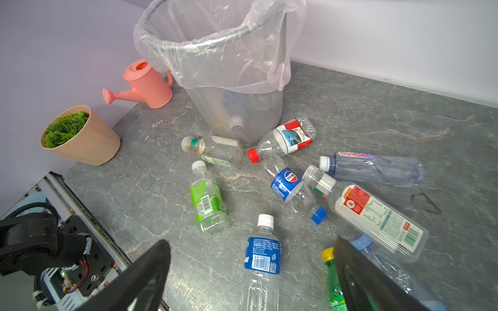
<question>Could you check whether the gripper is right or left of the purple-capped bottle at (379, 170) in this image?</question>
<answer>Left.</answer>
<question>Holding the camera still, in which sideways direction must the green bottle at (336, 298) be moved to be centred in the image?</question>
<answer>Left.</answer>
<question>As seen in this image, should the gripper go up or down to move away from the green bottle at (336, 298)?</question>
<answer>Up.</answer>
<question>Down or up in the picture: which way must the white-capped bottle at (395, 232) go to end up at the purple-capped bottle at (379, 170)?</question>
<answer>Up.</answer>
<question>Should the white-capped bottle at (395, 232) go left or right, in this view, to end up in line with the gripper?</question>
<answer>Left.</answer>
